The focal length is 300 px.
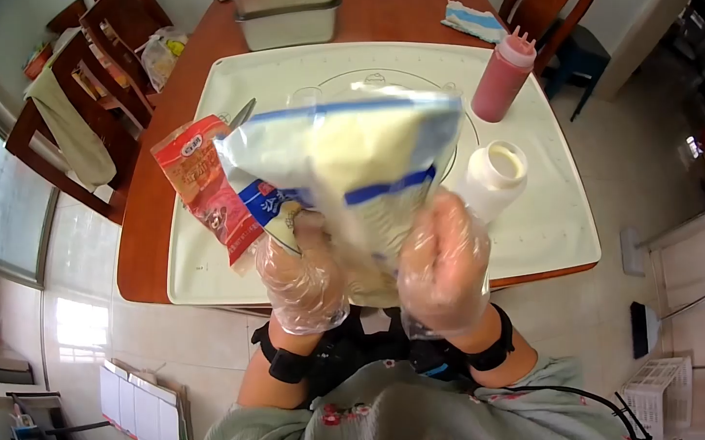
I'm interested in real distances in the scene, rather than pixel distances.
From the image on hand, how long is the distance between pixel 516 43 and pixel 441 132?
0.356 m

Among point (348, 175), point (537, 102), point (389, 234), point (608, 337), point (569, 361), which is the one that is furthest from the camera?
point (608, 337)

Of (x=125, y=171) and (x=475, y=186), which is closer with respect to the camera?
(x=475, y=186)

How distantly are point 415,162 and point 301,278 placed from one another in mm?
111

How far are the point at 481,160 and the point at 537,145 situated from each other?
27.8 cm

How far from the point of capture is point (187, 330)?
106.5cm

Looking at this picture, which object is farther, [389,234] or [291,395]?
[291,395]

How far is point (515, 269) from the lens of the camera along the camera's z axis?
0.383 metres

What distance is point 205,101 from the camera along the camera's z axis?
49.1 centimetres

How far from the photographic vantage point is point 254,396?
0.280 metres

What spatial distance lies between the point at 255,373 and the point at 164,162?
35.1cm

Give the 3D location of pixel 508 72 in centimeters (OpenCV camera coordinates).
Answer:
(22.6, -22.4, 36.2)

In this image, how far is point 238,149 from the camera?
0.477 feet

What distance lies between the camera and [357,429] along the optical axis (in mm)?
227

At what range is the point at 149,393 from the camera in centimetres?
88.1

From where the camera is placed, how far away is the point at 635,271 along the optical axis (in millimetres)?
1082

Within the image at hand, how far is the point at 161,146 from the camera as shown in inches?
16.60

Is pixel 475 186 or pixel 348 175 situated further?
pixel 475 186

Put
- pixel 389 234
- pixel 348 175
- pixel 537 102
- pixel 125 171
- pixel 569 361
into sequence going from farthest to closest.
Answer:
pixel 125 171, pixel 537 102, pixel 569 361, pixel 389 234, pixel 348 175

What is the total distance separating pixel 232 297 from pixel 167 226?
0.168 m

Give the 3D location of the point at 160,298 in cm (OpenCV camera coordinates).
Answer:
(-29.3, 11.5, 37.2)

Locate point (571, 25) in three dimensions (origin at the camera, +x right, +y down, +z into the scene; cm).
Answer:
(95.6, -90.6, 85.8)

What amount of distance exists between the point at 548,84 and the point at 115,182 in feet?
7.170
